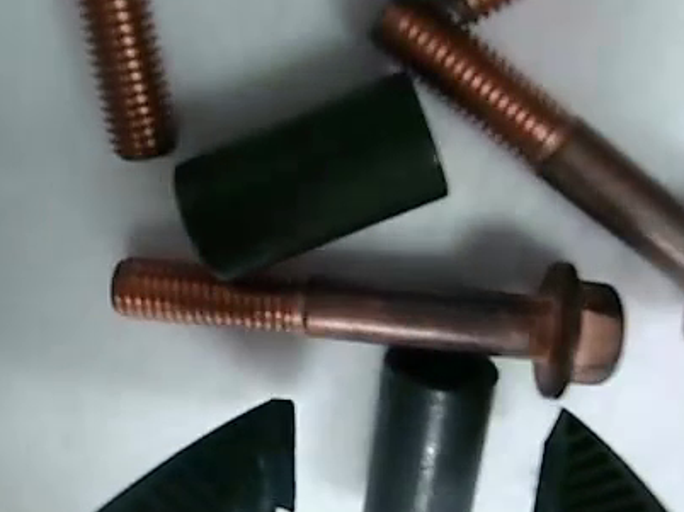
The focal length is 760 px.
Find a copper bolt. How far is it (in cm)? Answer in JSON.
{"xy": [359, 317], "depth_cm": 11.3}
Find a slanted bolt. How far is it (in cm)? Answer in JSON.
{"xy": [581, 165], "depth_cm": 10.4}
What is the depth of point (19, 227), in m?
0.12
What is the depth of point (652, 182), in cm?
10.7
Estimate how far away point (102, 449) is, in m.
0.13
